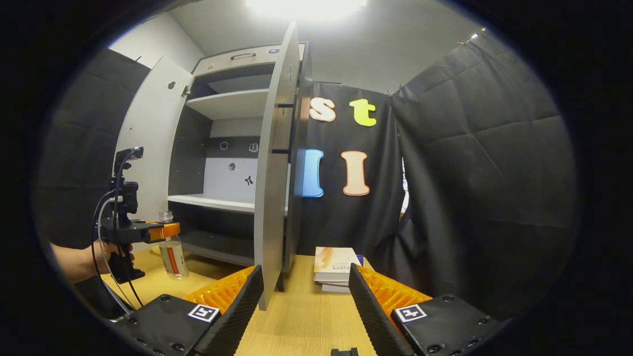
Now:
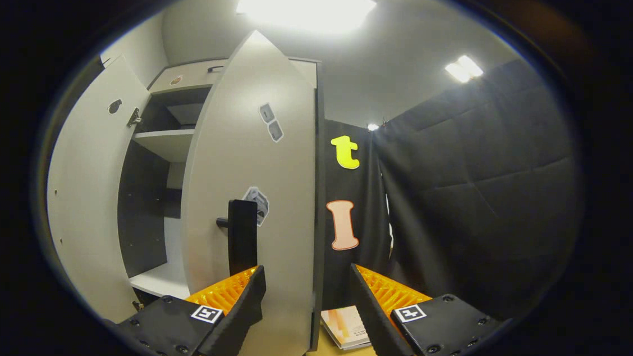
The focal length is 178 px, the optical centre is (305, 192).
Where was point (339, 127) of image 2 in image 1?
[358, 92]
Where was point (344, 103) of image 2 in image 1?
[362, 72]
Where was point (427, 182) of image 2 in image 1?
[432, 135]
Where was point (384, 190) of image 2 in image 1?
[399, 146]
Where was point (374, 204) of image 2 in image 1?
[389, 158]
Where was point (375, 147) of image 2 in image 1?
[393, 109]
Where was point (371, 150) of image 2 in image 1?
[390, 112]
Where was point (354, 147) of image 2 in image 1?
[372, 108]
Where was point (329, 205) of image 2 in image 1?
[343, 154]
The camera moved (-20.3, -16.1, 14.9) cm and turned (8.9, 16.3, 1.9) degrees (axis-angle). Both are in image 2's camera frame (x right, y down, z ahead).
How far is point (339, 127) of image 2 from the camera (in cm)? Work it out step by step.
Same point in image 1: (358, 92)
Lens distortion: too large to triangulate
Depth ≈ 112.3 cm
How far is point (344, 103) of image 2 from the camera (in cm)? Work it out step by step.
Same point in image 1: (362, 72)
Lens distortion: too large to triangulate
Depth ≈ 114.7 cm
